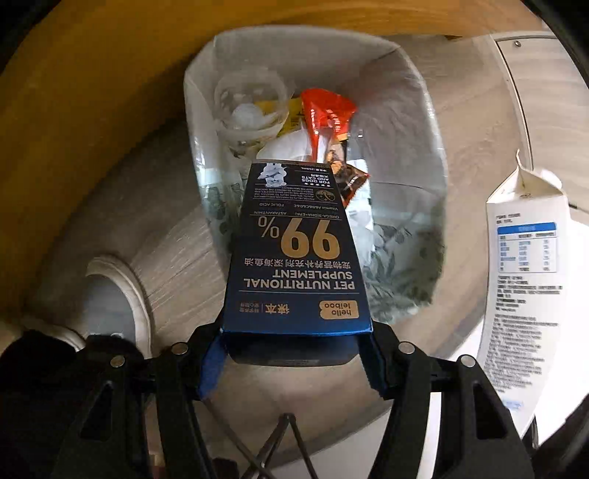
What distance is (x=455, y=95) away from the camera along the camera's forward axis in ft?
1.224

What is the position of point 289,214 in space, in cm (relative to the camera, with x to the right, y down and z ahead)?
(-0.1, -1.7, 11.6)

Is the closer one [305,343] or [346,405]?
[305,343]

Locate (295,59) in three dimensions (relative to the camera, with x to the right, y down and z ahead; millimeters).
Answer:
(4, -188, 171)

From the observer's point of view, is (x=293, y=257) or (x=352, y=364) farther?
(x=352, y=364)

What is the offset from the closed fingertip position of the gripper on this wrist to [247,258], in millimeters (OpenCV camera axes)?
(-19, -30, -33)

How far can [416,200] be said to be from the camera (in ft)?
0.717

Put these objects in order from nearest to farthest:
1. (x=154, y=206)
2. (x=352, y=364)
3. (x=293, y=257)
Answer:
1. (x=293, y=257)
2. (x=154, y=206)
3. (x=352, y=364)

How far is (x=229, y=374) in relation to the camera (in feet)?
1.326

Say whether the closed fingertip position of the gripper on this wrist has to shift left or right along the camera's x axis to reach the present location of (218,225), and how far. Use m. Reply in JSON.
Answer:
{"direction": "left", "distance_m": 0.047}

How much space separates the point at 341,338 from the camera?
3.18 inches

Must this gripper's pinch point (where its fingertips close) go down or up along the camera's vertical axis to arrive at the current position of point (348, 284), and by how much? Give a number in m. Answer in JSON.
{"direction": "up", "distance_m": 0.019}

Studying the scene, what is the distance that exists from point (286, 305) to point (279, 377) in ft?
1.451

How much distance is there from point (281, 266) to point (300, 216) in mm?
32

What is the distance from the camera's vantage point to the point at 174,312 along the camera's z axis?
337 millimetres

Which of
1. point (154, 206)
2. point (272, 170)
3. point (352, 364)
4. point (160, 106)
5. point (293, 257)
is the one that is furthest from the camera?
point (352, 364)

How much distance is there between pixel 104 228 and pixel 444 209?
44.5 centimetres

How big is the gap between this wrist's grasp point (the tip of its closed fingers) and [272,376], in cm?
39.3

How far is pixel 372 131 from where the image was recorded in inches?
9.36

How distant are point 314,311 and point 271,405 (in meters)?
0.531

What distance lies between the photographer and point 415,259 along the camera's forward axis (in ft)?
0.781

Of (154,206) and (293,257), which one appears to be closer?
(293,257)

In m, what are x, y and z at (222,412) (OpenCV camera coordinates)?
(-0.168, 0.403, 0.431)

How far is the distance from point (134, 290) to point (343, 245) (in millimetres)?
348

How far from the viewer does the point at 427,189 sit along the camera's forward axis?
20.1cm

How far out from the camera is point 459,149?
16.50 inches

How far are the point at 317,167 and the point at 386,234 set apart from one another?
0.550ft
